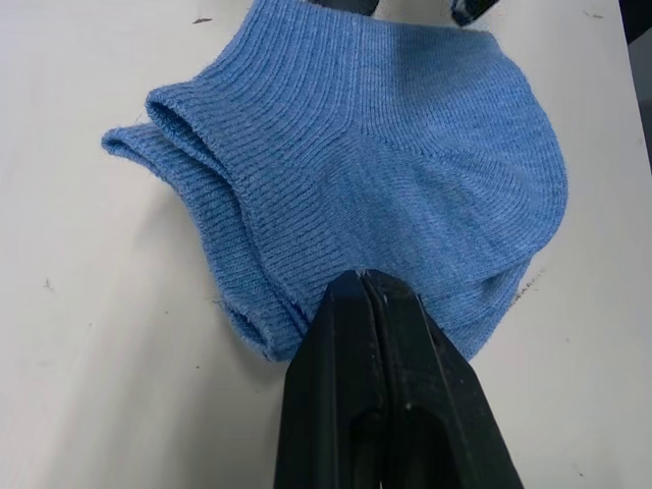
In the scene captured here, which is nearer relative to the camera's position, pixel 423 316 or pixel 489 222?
pixel 423 316

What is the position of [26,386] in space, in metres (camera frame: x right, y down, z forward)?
(-0.074, 0.035, 0.098)

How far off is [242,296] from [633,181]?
0.408 ft

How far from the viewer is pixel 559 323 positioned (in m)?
0.104

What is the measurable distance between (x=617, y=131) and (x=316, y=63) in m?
0.105

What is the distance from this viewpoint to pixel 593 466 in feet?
0.289

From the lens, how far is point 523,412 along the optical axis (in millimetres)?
94

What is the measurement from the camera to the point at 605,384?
0.096 m

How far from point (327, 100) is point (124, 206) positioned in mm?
69

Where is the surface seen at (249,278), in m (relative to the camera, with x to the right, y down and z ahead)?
(-0.017, 0.008, 0.089)

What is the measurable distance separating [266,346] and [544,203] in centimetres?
8.0

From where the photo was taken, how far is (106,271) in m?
0.112

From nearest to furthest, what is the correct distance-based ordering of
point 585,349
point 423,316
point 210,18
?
point 423,316
point 585,349
point 210,18

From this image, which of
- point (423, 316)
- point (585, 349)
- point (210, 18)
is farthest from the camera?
point (210, 18)

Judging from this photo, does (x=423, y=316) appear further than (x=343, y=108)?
No

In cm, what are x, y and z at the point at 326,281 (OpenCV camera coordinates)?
(0.0, 0.8, 9.2)

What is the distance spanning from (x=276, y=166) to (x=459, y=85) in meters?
0.068

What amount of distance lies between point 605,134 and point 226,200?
0.128 metres

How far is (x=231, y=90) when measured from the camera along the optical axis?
0.330ft

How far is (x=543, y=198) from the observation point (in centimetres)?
10.5

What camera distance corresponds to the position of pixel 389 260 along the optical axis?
0.099 metres

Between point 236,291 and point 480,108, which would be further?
point 480,108

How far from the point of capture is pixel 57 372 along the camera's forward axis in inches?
3.90
